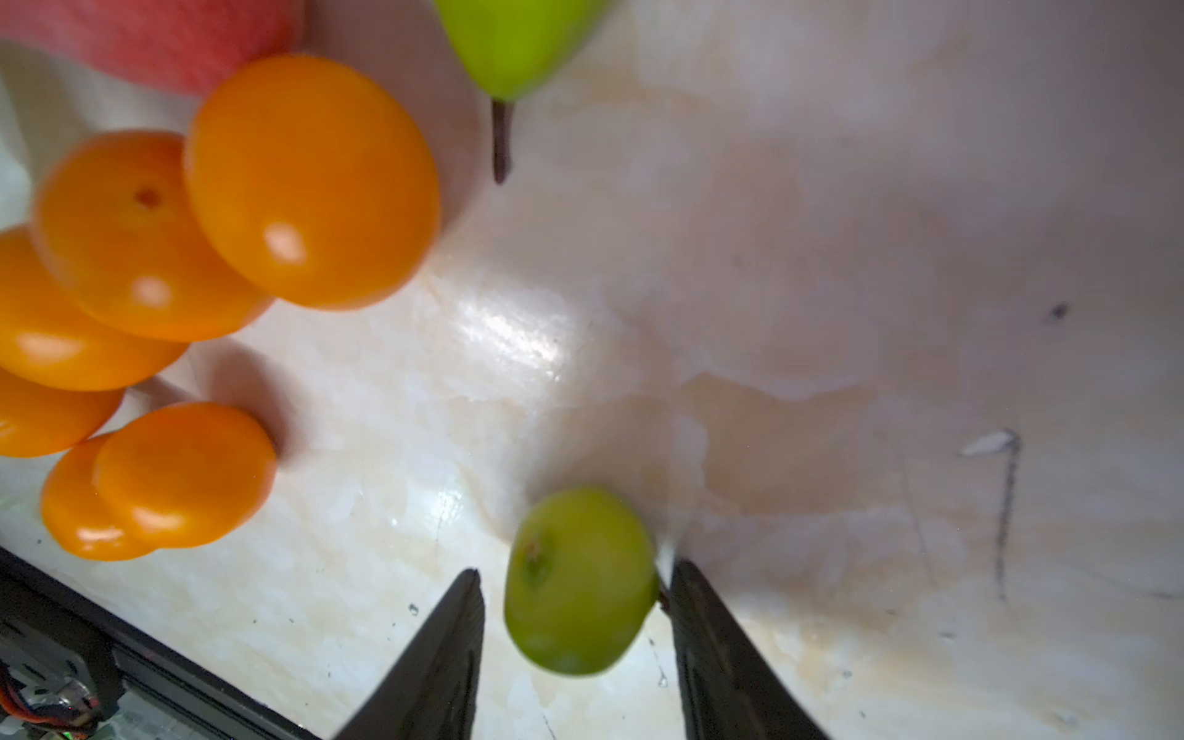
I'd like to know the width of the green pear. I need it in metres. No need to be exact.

0.03

